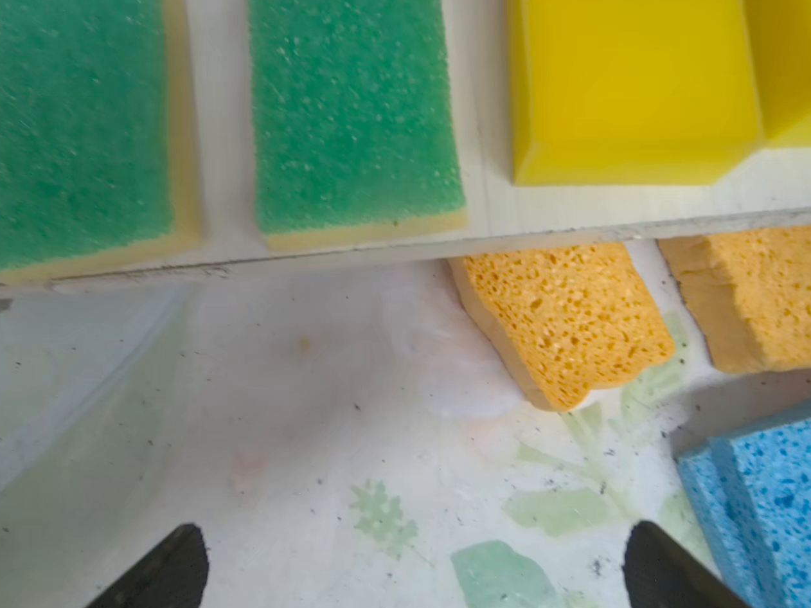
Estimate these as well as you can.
Input: Toward the yellow sponge at pixel (774, 297) in the image: is the green-topped sponge at pixel (80, 148) moved up or down?
Output: down
Input: with the green sponge at pixel (353, 129) stationary, does the gripper need to move left to line up with it?
Output: yes
Input: Which lateral side of the fingertips, as seen in the photo, is the yellow sponge at pixel (774, 297) on?
Output: right
Input: Given that the yellow sponge at pixel (774, 297) won't move, must the green-topped sponge at pixel (80, 148) go left or right to reach it?
Output: right
Input: Which direction in the image, down or up, should the green sponge at pixel (353, 129) be moved toward the yellow sponge at pixel (774, 297)?
Output: down
